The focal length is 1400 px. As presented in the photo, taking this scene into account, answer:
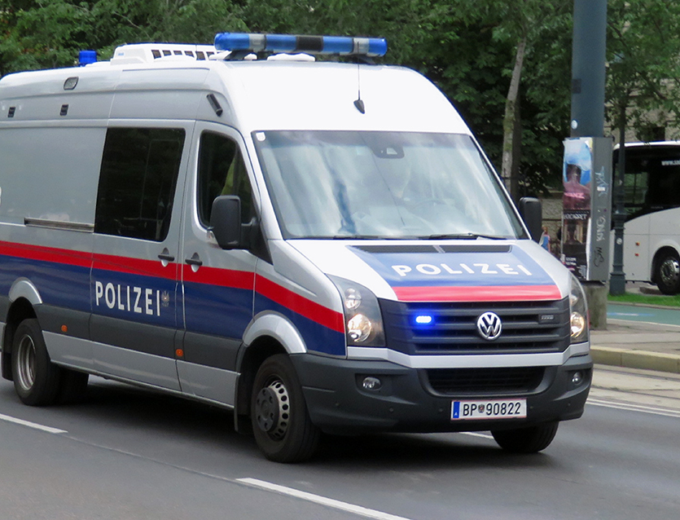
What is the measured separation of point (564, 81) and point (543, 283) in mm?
20173

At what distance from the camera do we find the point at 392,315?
8.08 meters

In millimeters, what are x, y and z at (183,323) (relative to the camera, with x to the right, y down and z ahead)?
(-1056, 427, 9465)

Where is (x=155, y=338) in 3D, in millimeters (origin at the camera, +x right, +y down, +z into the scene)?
(-1278, 546, 9728)

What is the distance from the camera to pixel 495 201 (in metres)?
9.45

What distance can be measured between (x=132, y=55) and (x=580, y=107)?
346 inches

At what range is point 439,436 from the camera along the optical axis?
393 inches

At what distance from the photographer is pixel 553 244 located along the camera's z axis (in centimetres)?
4145

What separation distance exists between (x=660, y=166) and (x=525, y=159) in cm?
508

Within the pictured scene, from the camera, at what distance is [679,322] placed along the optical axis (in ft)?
72.6

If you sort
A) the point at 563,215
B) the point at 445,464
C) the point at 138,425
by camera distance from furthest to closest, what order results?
the point at 563,215 → the point at 138,425 → the point at 445,464

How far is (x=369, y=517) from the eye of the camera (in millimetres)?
7051

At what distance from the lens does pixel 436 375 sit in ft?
26.9

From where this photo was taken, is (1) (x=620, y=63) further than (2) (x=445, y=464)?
Yes

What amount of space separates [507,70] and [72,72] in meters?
19.7

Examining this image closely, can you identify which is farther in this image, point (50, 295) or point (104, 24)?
point (104, 24)

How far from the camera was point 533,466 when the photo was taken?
347 inches

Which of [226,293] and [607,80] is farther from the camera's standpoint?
[607,80]

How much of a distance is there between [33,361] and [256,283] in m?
3.32

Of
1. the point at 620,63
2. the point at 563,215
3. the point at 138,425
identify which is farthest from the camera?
the point at 620,63

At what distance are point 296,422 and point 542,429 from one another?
5.69ft

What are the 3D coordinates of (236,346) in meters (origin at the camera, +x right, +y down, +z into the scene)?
(-0.66, 0.55, 8.93)

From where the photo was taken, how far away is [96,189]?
10.7 metres
